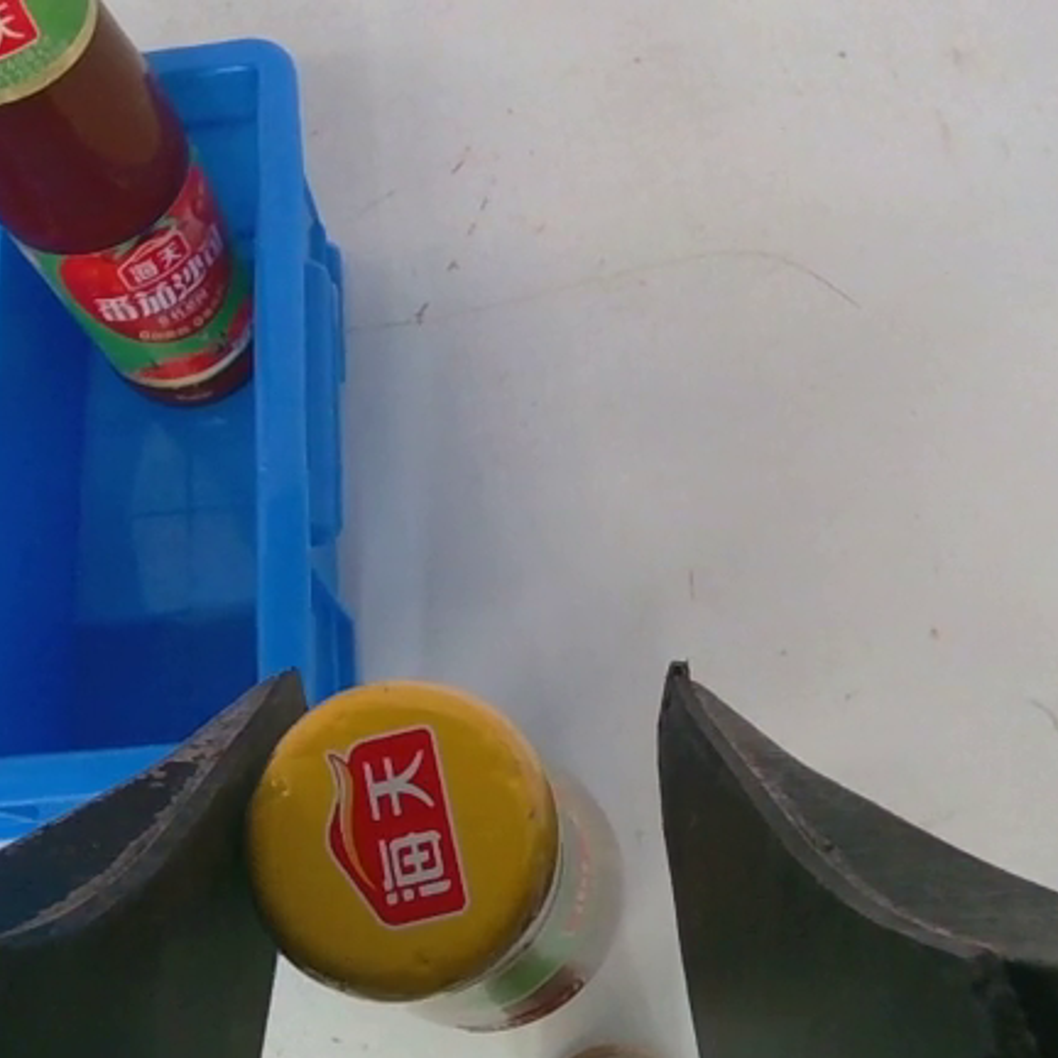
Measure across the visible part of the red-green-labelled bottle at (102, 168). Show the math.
Real size: about 4.8 cm
Opposite edges: (3, 224), (179, 127)
Size in pixels = sqrt((179 - 3)^2 + (224 - 127)^2) = 201 px
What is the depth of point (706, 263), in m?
0.343
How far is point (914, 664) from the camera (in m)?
0.296
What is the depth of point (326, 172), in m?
0.367
